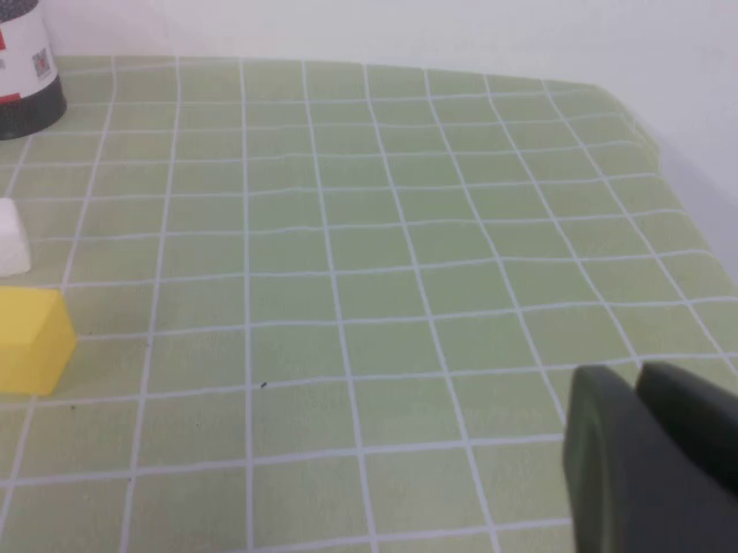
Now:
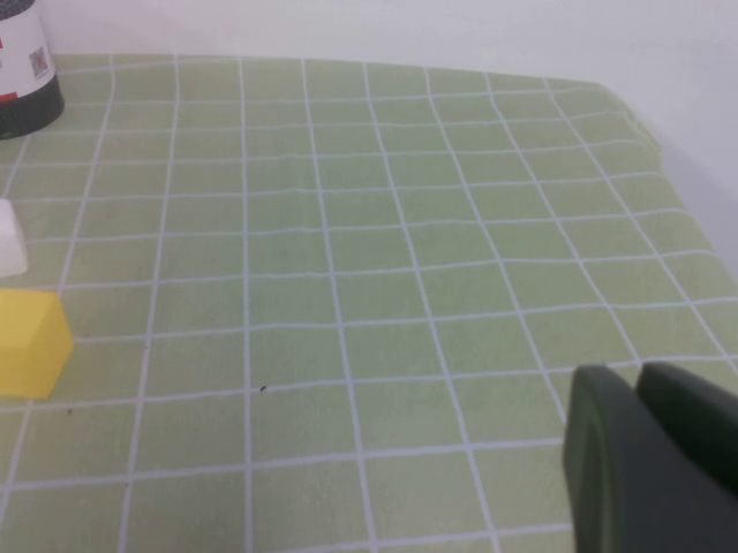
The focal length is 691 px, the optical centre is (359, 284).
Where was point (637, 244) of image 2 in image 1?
[634, 244]
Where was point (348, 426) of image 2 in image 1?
[348, 423]
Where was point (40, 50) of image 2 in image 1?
[43, 51]
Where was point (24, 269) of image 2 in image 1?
[27, 267]
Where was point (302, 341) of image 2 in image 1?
[303, 339]
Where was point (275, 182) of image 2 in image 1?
[275, 182]
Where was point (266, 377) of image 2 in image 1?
[267, 374]
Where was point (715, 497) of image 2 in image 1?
on the gripper
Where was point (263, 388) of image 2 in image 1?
[264, 385]
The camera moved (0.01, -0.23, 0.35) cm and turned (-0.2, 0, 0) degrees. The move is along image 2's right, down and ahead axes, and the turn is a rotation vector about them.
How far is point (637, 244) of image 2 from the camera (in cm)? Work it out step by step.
Match in image 1: (634, 244)
Lens distortion: small
Corrected for the turn = (634, 244) rotated by (0.2, 0, 0) degrees = (634, 242)
Disparity in x = 634 − 637 = -3 px, too small to triangulate
Depth by eye ≈ 44.0 cm
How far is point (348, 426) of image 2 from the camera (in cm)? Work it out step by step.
Match in image 1: (348, 423)
Lens distortion: small
Corrected for the turn = (348, 423) rotated by (0.2, 0, 0) degrees = (348, 420)
Disparity in y = 420 − 426 = -6 px, too small to triangulate
Depth by eye ≈ 32.0 cm
